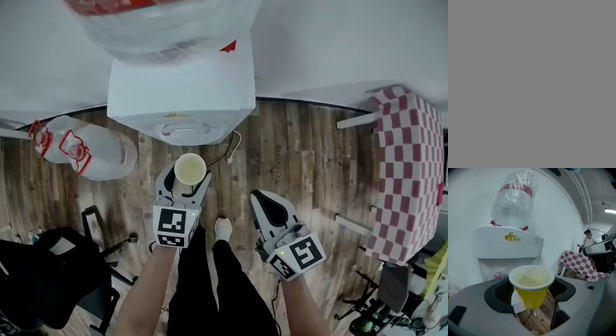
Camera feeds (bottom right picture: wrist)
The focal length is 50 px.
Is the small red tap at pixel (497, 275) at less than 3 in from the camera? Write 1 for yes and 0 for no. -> 0
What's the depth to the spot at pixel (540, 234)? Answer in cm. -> Approximately 53.8 cm.
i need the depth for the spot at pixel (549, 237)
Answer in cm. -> The spot at pixel (549, 237) sits about 62.0 cm away.
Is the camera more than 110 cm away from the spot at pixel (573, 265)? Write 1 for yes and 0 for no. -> 0
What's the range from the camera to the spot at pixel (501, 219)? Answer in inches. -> It's about 7.1 in away.
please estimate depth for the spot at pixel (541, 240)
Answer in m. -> Approximately 0.218 m.
